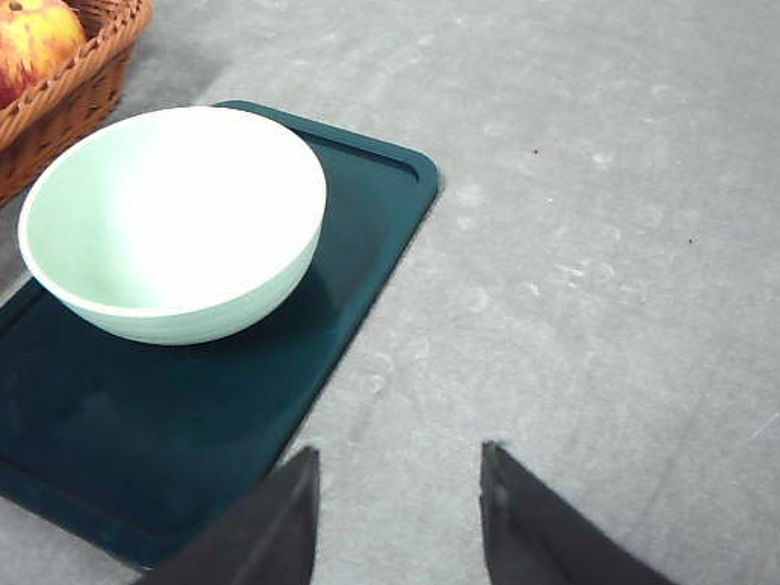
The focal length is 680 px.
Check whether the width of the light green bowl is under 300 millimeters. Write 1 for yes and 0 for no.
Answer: 1
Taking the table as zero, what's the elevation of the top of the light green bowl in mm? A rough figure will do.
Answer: 64 millimeters
